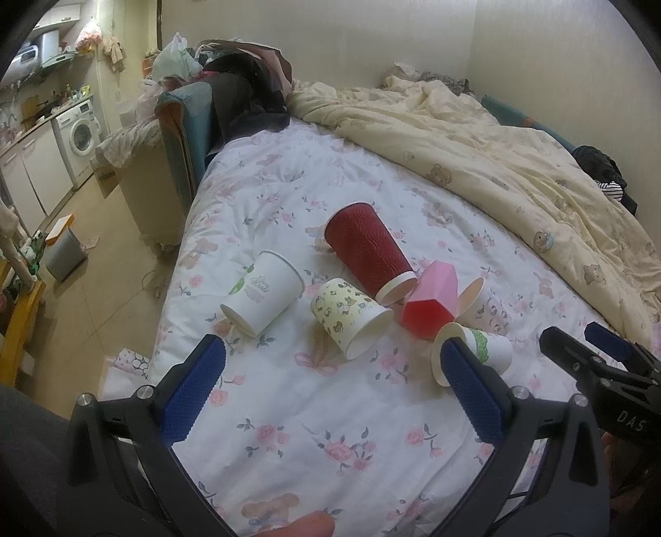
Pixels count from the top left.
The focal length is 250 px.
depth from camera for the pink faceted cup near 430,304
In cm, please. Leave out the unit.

26.5

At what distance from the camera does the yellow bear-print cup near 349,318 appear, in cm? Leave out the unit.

24.0

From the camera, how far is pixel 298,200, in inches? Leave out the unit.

18.0

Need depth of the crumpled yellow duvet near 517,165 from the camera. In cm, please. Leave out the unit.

59.6

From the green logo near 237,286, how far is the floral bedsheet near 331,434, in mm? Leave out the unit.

179

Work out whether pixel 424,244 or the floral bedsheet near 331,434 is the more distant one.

pixel 424,244

